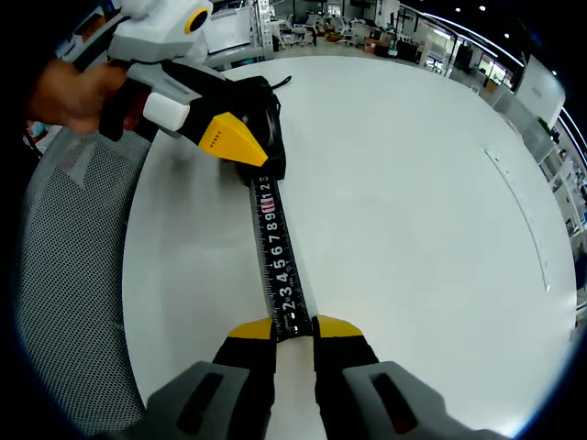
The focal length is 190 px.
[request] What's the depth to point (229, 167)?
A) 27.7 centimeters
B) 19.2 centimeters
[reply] B)
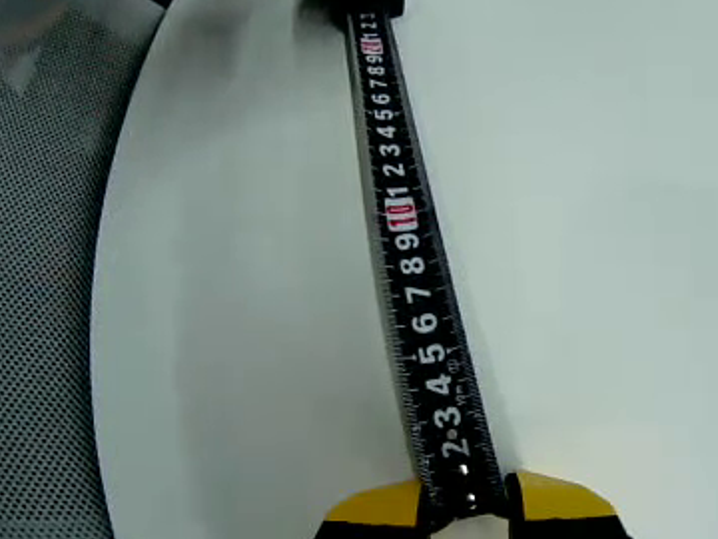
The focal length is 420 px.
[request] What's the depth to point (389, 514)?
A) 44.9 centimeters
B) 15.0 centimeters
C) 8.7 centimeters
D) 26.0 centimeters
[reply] C)
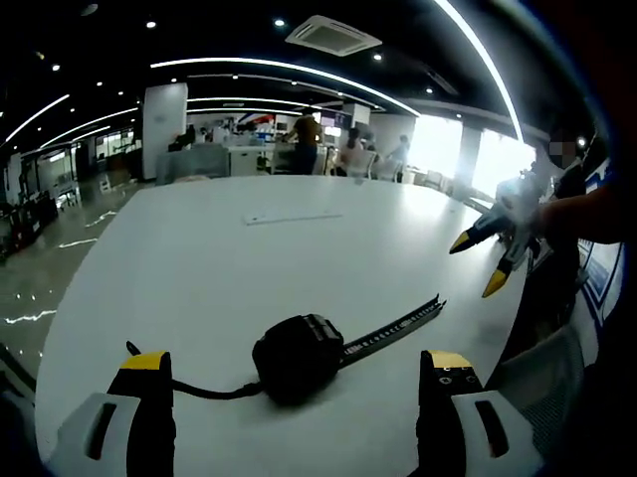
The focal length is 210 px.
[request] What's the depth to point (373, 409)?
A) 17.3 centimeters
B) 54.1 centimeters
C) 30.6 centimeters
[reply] A)
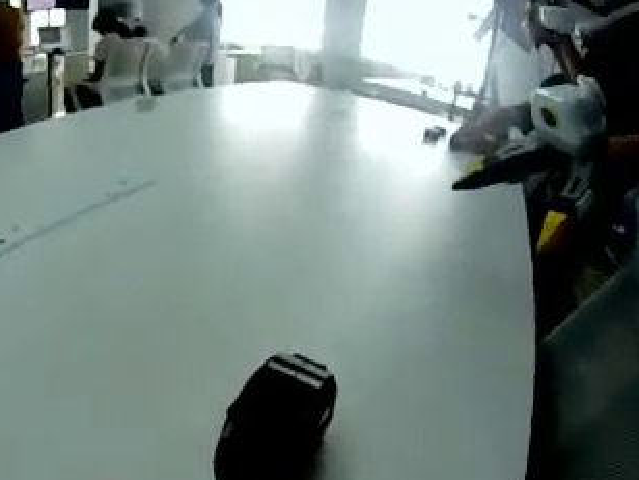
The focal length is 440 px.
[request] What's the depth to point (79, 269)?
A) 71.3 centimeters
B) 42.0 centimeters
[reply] B)
